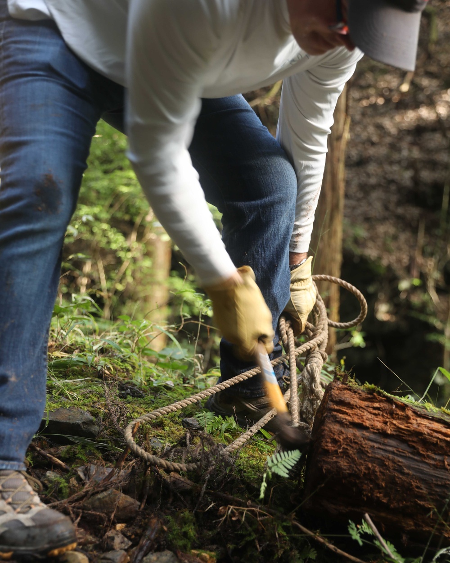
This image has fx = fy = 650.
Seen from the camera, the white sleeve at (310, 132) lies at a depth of 1.62m.
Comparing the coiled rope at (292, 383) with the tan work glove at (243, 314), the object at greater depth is the coiled rope.
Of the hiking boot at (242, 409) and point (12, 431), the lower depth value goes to point (12, 431).
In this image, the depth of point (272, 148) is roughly 1.63m.
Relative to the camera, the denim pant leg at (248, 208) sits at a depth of 1.62m.
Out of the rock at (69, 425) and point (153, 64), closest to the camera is point (153, 64).
